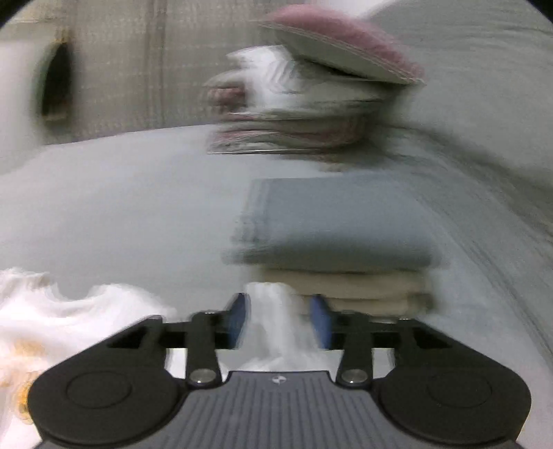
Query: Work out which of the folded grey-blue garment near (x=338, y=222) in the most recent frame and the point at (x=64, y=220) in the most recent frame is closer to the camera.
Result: the folded grey-blue garment near (x=338, y=222) in the most recent frame
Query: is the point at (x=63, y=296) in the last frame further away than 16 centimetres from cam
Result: yes
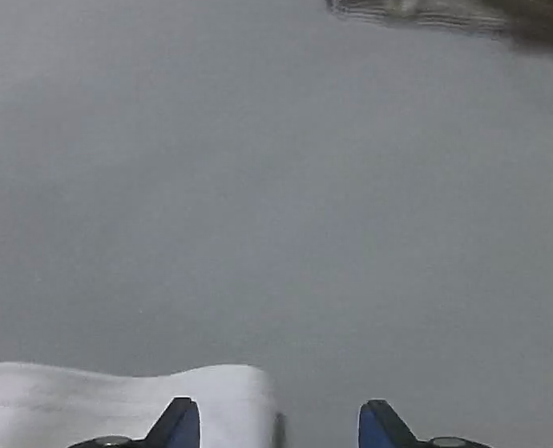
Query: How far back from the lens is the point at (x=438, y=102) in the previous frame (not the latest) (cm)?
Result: 40.6 centimetres
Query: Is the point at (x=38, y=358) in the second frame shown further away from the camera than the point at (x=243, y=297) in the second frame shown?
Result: no
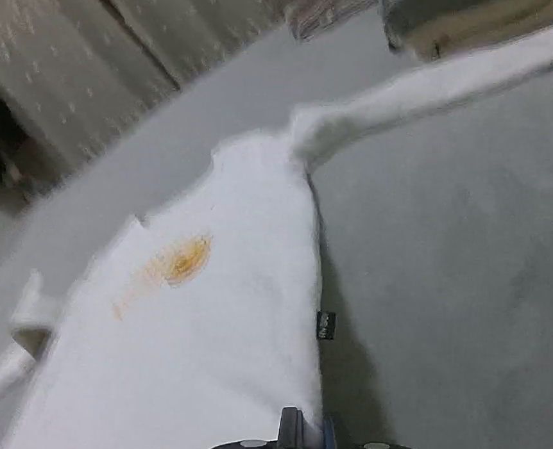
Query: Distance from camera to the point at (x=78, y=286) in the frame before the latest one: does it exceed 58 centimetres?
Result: no
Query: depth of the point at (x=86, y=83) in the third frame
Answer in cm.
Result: 254.3 centimetres
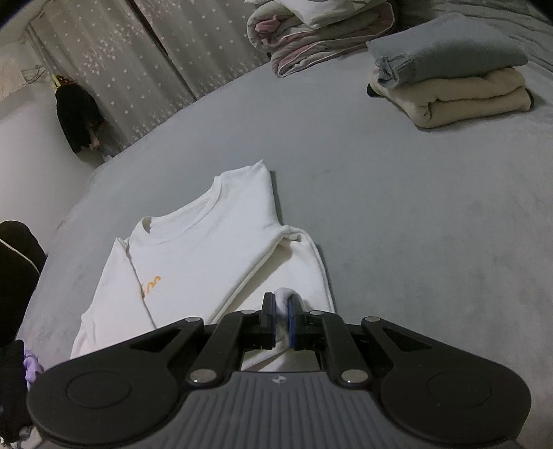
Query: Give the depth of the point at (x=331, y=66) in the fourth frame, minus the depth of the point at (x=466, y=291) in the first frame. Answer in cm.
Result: 31.8 centimetres
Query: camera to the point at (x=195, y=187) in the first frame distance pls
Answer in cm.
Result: 52.5 centimetres
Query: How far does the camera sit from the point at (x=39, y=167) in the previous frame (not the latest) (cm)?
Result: 276.2 centimetres
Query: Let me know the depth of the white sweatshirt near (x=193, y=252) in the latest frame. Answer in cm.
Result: 26.1 centimetres
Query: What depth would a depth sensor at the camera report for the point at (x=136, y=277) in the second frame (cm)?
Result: 26.6 centimetres
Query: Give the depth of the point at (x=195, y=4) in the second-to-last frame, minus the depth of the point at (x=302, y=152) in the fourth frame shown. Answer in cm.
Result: 205.1 centimetres
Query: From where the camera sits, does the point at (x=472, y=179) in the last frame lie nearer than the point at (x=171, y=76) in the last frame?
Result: yes
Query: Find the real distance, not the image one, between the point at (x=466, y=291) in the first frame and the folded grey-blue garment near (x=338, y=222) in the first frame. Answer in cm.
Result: 20.7 centimetres
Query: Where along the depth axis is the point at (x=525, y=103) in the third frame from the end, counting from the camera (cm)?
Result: 46.1 centimetres
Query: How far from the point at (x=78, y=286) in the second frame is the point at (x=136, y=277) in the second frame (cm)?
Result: 2.7 centimetres
